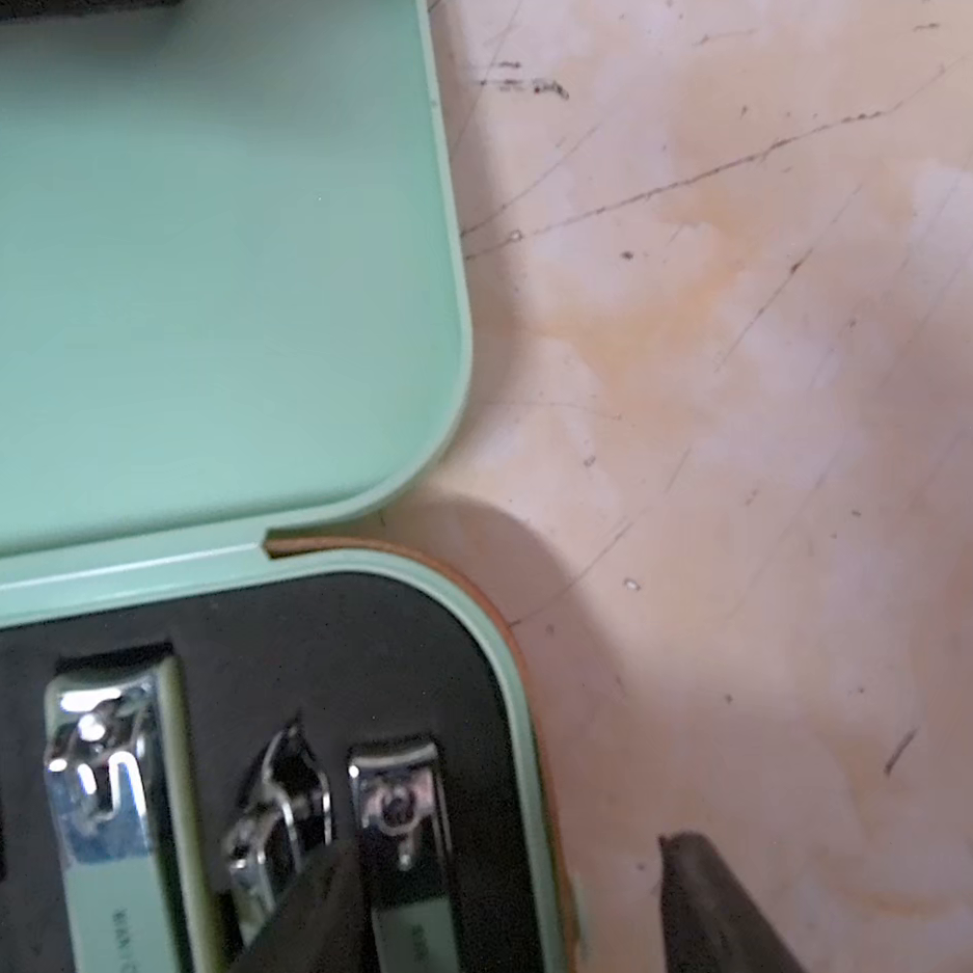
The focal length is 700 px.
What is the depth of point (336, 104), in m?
0.119
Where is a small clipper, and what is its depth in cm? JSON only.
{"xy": [396, 772], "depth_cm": 10.1}
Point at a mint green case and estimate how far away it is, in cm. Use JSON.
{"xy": [118, 300], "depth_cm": 11.2}
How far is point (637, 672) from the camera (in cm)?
11.7
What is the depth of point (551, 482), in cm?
11.9
